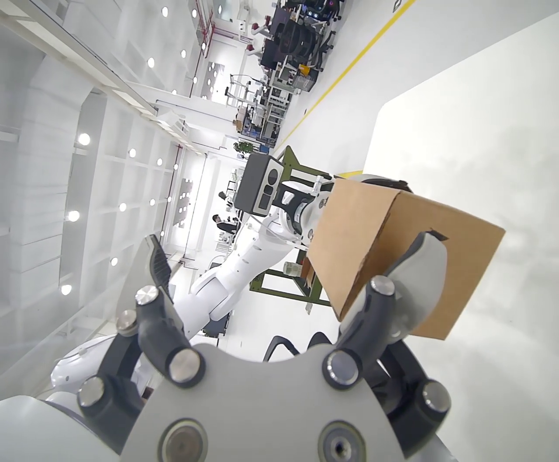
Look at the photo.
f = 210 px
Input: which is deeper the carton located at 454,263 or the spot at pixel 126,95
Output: spot at pixel 126,95
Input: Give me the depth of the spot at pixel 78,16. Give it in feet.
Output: 8.8
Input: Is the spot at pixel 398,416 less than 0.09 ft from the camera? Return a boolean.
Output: False
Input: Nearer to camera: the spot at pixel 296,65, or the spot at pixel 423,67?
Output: spot at pixel 423,67
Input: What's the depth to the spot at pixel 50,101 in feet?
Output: 9.4
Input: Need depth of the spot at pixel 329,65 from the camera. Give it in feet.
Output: 9.0
